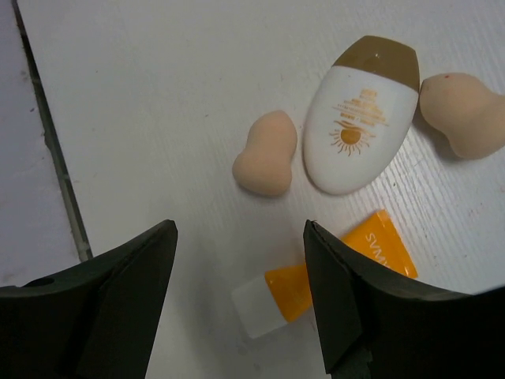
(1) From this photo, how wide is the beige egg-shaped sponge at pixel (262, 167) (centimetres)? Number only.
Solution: 3.2
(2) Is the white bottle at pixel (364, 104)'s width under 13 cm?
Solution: Yep
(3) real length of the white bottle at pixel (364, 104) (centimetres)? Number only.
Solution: 10.1
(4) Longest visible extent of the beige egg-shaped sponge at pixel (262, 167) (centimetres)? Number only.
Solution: 5.4
